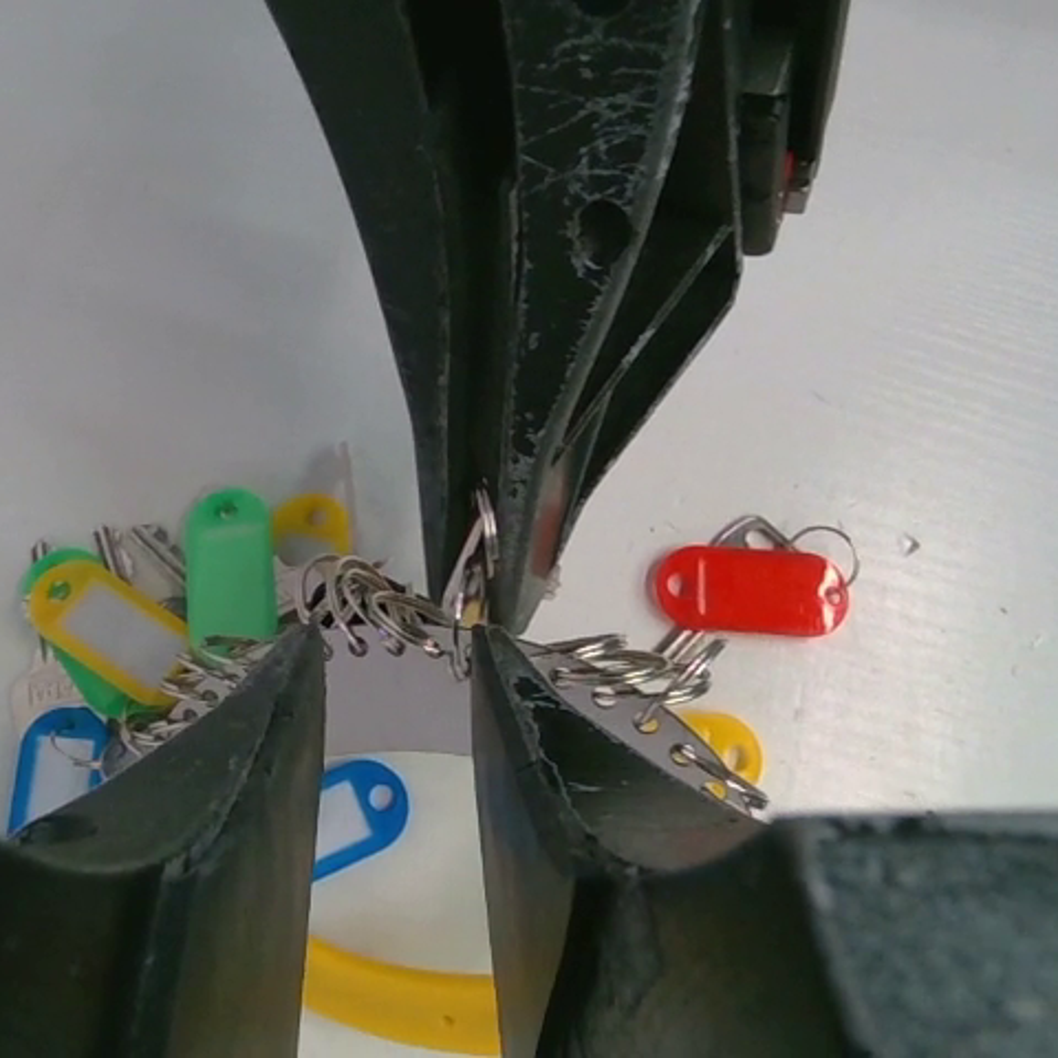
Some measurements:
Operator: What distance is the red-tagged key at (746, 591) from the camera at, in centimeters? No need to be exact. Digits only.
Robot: 24
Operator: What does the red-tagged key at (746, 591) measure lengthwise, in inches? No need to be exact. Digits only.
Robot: 2
